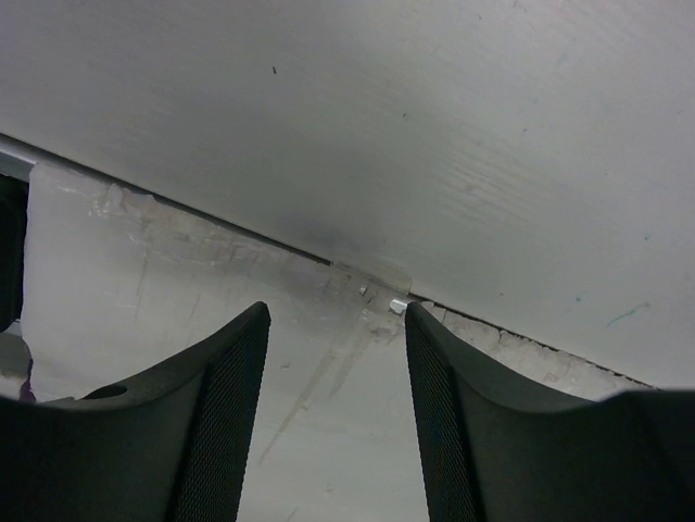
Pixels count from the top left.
3D dist pixel (675, 376) to pixel (91, 221) (centimetres): 27.5
distance pixel (206, 41) to pixel (545, 320) (centimetres): 17.3
pixel (675, 376) depth from viewpoint (centimetres): 21.1
pixel (545, 320) or pixel (206, 41) in front: pixel (206, 41)
pixel (91, 221) range from camera (centimetres): 15.5
